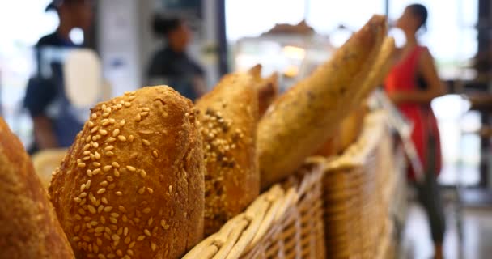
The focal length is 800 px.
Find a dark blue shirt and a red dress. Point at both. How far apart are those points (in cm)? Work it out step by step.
Dark blue shirt: pixel (53, 92), depth ≈ 460.0 cm
Red dress: pixel (417, 111), depth ≈ 469.5 cm
Difference in the image plane ≈ 212.2 cm
Depth difference = 469.5 - 460.0 = 9.5 cm
Total distance = sqrt(difference in the image plane^2 + depth difference^2) = sqrt(212.2^2 + 9.5^2) = 212.4 cm
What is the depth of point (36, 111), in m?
4.55
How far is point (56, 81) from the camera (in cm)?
461.3
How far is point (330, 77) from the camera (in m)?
2.67
